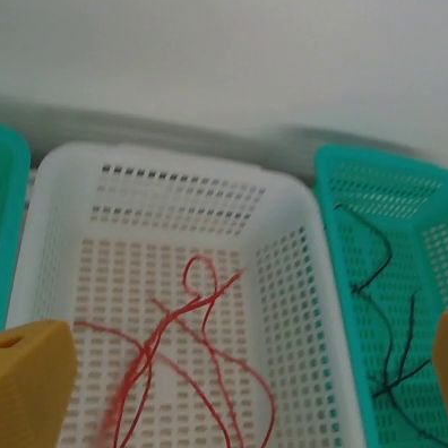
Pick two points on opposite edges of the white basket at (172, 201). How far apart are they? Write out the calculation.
True span ≈ 26.7 cm
Edges: (11, 295), (336, 295)
Apparent span = 336 - 11 = 325 px
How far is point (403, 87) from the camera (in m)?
0.503
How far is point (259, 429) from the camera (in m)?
0.412
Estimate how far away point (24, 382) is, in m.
0.076
